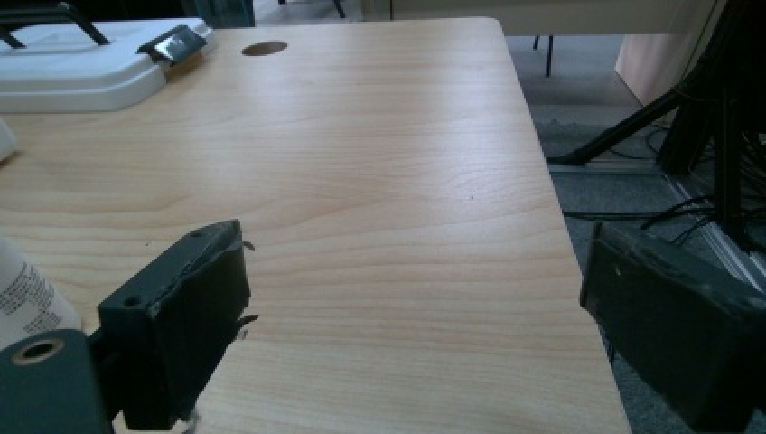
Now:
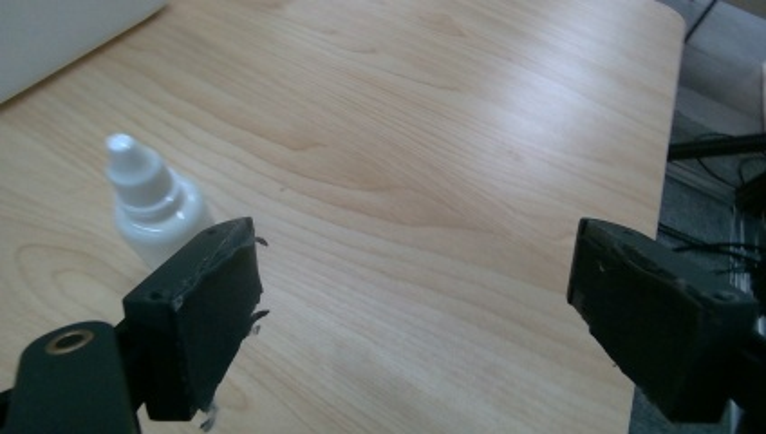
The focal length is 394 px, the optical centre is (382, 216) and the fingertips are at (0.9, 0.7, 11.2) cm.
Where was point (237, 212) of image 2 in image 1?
[96, 280]
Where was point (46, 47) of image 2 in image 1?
out of view
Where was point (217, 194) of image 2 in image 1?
[72, 273]
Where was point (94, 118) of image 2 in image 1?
out of view
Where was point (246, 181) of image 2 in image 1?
[106, 251]
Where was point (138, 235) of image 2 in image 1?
out of view
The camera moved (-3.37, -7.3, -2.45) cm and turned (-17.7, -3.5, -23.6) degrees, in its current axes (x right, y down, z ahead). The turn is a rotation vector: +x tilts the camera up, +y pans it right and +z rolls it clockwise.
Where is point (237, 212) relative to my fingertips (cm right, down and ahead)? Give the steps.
Same point in image 1: (96, 280)
Lens distortion: small
Without the rotation = (96, 280) rotated by (17.7, 3.5, 23.6) degrees = (143, 45)
Shift in y = 45 - 212 = -167 px
Pixels from centre = 45 - 216 = -171 px
Depth = (focal length * move down - pixels from centre * move ahead) / shift = (394 * (-7.3) - (-171) * (-2.45)) / (-167) = (-2876.2 - 418.95) / (-167) = -3295.15 / (-167) = 19.7 cm
Right of the camera = (x - centre x) * depth / focal length = (237 - 382) * 19.7 / 394 = -7.2 cm
Down from the camera = (y - centre y) * depth / focal length = (212 - 216) * 19.7 / 394 = -0.2 cm
Offset = (right, down, depth) - fingertips = (-7.2, -0.2, 19.7) - (0.9, 0.7, 11.2) = (-8.1, -0.9, 8.5) cm
Would the fingertips close on that exact spot? no
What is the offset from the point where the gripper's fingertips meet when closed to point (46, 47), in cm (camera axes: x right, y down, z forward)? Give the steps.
Same point in image 1: out of view, so can't triangulate
Estimated depth ≈ 20.9 cm
Right of the camera ≈ -18.0 cm
Down from the camera ≈ -9.0 cm
Offset = (right, down, depth) - fingertips = (-18.0, -9.0, 20.9) - (0.9, 0.7, 11.2) = (-18.9, -9.7, 9.7) cm
Would the fingertips close on that exact spot? no
